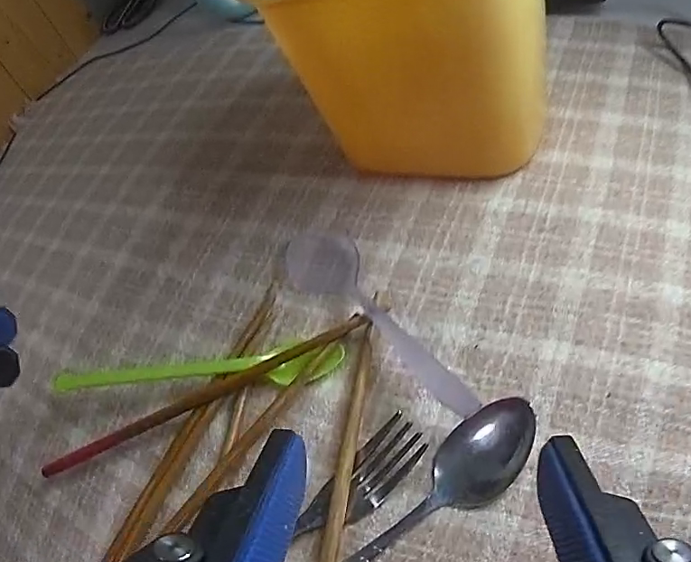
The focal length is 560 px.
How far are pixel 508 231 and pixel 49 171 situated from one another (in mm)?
453

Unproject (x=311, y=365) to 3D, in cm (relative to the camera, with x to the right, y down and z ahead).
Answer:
(-1.7, 4.0, 26.2)

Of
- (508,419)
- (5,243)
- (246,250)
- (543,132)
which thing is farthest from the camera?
(5,243)

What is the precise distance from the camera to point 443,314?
0.854 ft

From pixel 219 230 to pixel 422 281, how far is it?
14.4cm

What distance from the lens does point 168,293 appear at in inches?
13.15

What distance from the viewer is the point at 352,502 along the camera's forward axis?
223 millimetres

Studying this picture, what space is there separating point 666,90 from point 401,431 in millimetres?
261

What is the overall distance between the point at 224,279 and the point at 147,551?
0.252 m

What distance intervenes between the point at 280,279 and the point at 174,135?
20.6cm

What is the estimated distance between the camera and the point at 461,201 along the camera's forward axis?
0.294 meters

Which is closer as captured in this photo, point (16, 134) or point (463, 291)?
point (463, 291)

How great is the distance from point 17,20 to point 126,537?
65.5 centimetres

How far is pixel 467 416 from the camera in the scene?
0.752 feet

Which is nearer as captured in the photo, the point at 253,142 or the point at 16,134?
the point at 253,142

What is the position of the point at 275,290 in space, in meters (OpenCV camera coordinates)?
(-0.039, 0.005, 0.304)

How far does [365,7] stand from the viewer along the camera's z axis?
0.215m

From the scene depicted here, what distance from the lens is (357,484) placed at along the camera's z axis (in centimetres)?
22.6

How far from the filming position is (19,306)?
1.290ft

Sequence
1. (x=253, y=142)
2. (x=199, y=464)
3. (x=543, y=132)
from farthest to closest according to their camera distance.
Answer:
(x=253, y=142) → (x=543, y=132) → (x=199, y=464)

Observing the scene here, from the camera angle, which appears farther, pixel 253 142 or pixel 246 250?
pixel 253 142

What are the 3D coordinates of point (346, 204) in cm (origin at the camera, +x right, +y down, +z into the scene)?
(0.0, -4.4, 32.2)

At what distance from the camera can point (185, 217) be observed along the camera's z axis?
36.9cm
